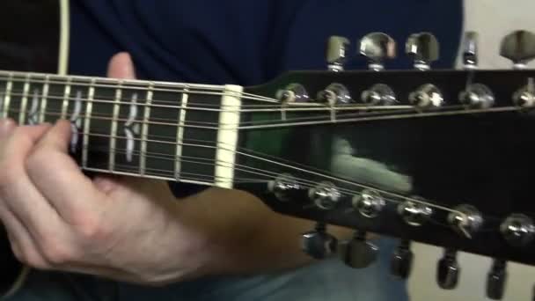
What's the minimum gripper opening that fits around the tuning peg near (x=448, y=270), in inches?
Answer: 0.4 inches
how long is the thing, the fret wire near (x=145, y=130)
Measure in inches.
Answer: 2.0 inches
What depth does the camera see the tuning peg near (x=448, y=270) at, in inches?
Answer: 19.7 inches
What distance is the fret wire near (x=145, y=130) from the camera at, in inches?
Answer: 23.8 inches
